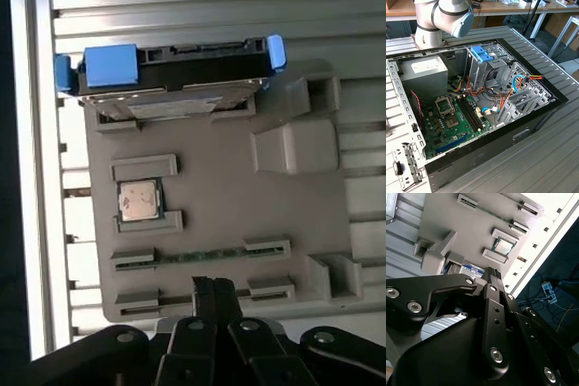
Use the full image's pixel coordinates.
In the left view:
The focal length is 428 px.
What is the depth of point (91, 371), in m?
0.10
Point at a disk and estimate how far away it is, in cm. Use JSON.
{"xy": [163, 69], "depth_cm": 22.1}
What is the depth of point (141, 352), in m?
0.10
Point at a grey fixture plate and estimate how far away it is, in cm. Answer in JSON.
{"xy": [207, 227], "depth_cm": 36.4}
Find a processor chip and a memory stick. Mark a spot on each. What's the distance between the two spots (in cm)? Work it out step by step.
Processor chip: pixel (140, 201), depth: about 35.5 cm
Memory stick: pixel (200, 253), depth: about 36.0 cm
Offset across the image: about 6.7 cm
Depth offset = 36.0 - 35.5 = 0.5 cm
Straight-line distance = sqrt(offset across the image^2 + depth offset^2) = sqrt(6.7^2 + 0.5^2) = 6.7 cm
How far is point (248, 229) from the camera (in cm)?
36.5
